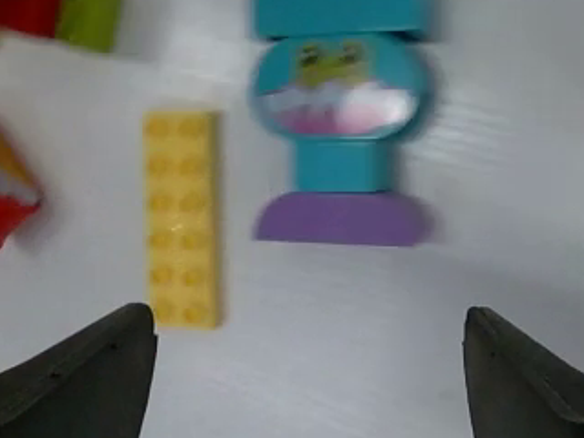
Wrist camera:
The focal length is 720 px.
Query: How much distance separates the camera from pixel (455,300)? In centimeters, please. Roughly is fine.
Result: 29 cm.
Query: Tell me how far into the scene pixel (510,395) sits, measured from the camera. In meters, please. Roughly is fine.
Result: 0.11 m.
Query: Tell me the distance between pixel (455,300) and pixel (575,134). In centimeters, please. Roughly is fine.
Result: 8 cm.
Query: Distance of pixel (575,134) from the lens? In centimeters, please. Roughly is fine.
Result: 26 cm.
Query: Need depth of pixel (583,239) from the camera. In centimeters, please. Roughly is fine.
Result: 27 cm.
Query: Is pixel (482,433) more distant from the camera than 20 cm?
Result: No.
